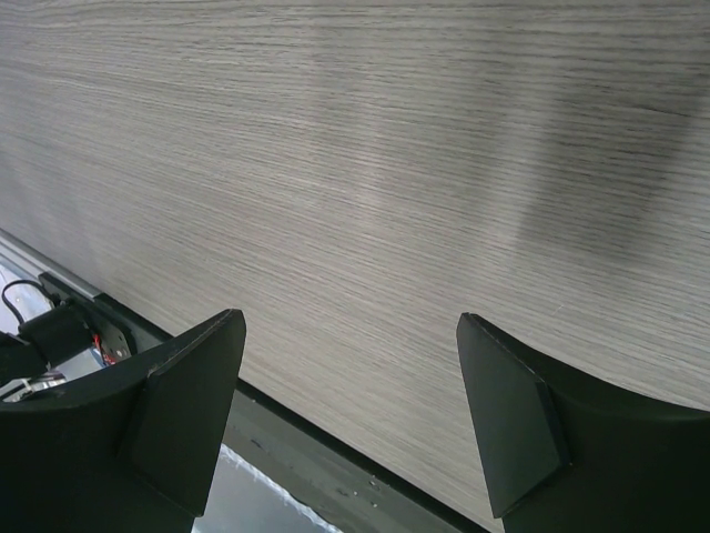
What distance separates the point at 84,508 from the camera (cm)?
6.7 centimetres.
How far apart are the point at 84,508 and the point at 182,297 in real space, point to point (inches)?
12.4 inches.
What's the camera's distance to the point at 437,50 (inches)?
6.1 inches.
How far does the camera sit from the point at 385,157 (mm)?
188 millimetres.
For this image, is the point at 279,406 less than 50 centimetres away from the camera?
Yes.
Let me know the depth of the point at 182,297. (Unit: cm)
36.5 centimetres.
